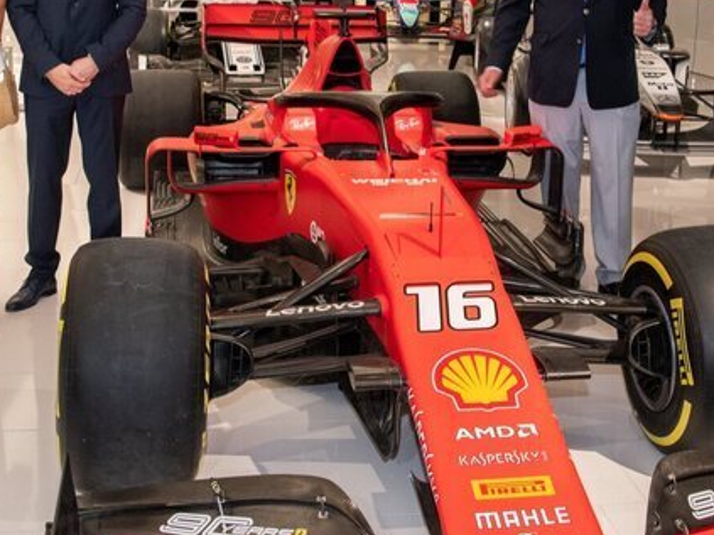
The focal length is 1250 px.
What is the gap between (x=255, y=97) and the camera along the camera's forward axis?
28.3 feet

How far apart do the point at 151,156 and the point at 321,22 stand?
5.62 m

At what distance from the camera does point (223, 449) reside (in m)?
4.12

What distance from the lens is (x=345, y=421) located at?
4.37 m

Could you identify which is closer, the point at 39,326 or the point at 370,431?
the point at 370,431

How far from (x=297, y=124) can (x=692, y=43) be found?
10848 mm

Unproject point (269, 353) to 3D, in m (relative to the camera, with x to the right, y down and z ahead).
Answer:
(-0.26, 0.26, 3.83)

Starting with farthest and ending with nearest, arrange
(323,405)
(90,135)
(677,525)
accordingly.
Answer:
(90,135) → (323,405) → (677,525)

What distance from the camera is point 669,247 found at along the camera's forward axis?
371cm

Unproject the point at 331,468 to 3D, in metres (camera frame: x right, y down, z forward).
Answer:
(-0.08, 0.63, 3.99)

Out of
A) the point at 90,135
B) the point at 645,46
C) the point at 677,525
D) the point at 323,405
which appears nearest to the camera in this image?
the point at 677,525

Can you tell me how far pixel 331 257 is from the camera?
14.1 ft

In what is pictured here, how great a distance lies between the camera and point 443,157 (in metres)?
4.46

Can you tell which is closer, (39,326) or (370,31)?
(39,326)

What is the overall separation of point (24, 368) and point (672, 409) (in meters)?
2.41

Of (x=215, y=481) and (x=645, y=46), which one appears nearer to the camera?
(x=215, y=481)

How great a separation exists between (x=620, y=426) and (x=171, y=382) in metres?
1.76

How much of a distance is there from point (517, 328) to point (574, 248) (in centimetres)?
169

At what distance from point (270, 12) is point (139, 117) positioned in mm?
3904

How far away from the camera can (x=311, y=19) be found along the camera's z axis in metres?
10.5

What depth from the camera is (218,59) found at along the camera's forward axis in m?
10.7

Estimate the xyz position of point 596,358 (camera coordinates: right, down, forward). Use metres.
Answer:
(0.74, 0.28, 3.86)

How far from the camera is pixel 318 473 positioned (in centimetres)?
394
